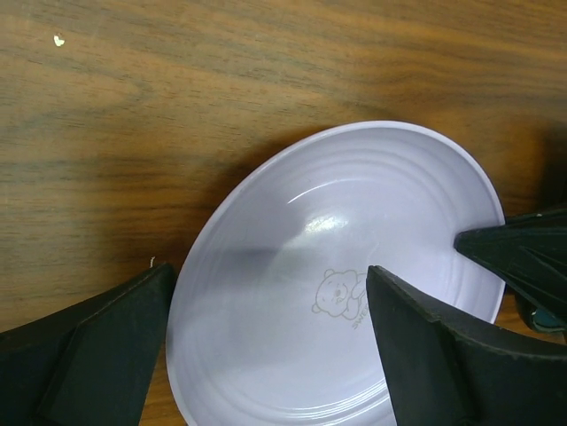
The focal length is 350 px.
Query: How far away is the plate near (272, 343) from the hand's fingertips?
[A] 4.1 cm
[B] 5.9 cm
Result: [B] 5.9 cm
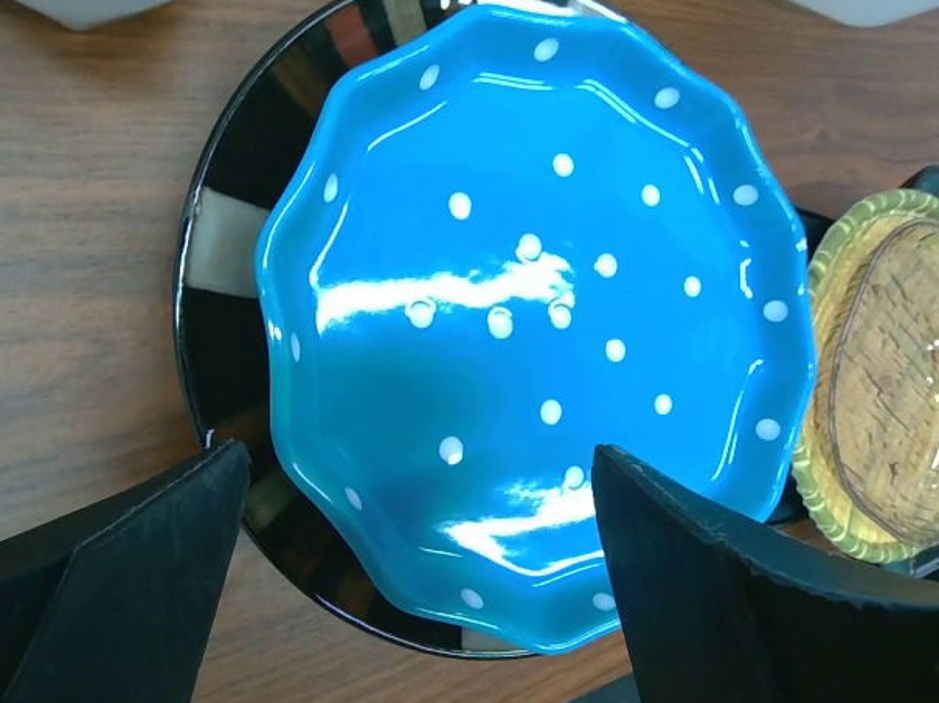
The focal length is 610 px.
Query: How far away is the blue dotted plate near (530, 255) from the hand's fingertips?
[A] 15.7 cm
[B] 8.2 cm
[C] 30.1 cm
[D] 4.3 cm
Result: [B] 8.2 cm
